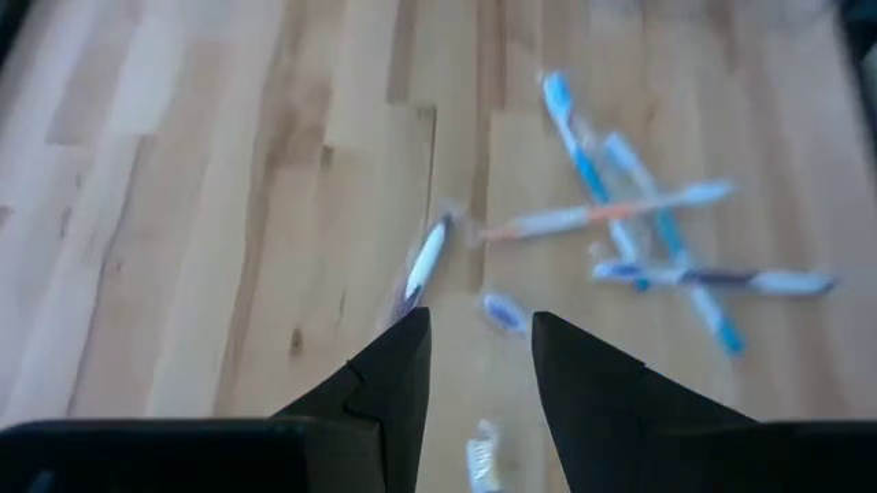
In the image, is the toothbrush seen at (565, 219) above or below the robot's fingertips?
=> above
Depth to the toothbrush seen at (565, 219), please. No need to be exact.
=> 0.33m
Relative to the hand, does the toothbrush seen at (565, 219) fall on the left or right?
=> right
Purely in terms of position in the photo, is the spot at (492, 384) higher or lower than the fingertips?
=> lower
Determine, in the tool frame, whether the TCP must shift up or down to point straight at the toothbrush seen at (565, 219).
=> down
